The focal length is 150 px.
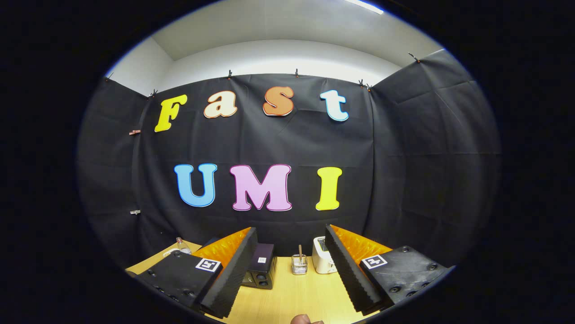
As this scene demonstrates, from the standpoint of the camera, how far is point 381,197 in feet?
2.926

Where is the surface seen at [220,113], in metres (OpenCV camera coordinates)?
(-0.472, -0.418, 0.840)

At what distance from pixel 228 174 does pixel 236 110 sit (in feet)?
1.584

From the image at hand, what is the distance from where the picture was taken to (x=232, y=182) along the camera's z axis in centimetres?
83.2

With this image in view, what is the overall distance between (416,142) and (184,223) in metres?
1.684

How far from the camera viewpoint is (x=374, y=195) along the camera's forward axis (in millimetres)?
924

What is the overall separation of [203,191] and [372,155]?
3.913ft

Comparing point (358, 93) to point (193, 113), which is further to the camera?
point (358, 93)

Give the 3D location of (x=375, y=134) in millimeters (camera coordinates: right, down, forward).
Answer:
(652, -296, 991)

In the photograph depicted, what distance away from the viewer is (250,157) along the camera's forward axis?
852 millimetres

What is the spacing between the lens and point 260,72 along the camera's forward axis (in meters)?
0.907

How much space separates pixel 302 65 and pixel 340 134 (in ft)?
2.587

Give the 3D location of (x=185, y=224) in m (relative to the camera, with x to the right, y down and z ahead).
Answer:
(-0.753, 0.460, 0.774)

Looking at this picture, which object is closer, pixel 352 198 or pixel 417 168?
pixel 417 168

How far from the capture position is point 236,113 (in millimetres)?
849

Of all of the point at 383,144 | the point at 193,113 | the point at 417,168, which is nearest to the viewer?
the point at 417,168

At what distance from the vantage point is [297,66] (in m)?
0.955

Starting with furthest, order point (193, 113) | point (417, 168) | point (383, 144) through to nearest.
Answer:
point (383, 144)
point (193, 113)
point (417, 168)

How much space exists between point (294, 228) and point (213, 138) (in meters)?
0.831

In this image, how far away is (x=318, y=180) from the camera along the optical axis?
2.937ft

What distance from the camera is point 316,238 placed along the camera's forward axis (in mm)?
691

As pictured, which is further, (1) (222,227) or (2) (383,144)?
(2) (383,144)

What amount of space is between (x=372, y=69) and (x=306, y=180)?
156.8 cm
